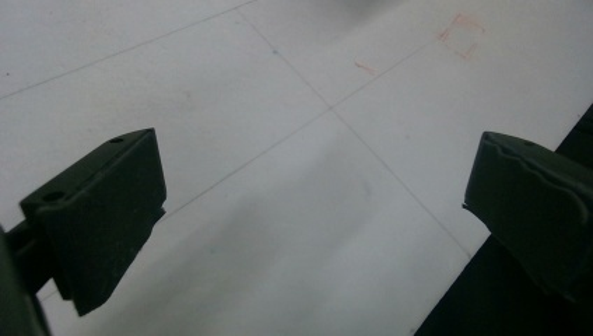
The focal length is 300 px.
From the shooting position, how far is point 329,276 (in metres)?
0.133

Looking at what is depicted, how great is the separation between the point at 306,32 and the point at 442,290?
0.547ft

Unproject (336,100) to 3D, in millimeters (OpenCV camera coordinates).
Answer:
(23, -40, 177)

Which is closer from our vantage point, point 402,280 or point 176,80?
point 402,280

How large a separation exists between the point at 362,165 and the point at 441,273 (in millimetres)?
64

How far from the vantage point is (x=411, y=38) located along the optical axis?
214mm

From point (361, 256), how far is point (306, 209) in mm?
33

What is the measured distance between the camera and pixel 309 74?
7.14 inches

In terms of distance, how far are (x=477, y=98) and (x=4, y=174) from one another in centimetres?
25.9

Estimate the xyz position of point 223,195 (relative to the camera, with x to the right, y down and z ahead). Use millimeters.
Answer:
(-34, 12, 140)

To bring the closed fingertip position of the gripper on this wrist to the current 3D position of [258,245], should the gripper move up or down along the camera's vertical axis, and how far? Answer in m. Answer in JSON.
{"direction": "down", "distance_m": 0.039}

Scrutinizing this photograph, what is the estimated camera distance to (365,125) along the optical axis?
173 millimetres

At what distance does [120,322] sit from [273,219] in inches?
2.75

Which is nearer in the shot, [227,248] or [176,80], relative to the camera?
[227,248]

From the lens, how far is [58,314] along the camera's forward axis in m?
0.109

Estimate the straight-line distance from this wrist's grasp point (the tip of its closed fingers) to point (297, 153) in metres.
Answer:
0.050

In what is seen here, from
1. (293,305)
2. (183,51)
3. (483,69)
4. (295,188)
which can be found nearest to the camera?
(293,305)

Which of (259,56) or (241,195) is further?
(259,56)

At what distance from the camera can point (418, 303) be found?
5.37 inches

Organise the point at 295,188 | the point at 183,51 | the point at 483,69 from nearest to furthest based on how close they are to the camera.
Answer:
the point at 295,188
the point at 183,51
the point at 483,69

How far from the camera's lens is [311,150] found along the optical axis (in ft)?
0.523

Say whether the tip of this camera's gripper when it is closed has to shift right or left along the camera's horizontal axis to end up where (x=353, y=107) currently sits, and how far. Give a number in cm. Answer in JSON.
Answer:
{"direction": "right", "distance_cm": 2.8}

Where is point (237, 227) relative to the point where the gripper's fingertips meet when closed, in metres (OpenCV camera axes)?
(-0.031, 0.031, 0.027)

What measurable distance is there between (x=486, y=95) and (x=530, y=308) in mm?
132

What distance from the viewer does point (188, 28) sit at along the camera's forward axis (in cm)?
17.8

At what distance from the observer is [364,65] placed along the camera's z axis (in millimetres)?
194

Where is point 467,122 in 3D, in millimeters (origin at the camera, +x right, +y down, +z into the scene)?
(108, -29, 191)
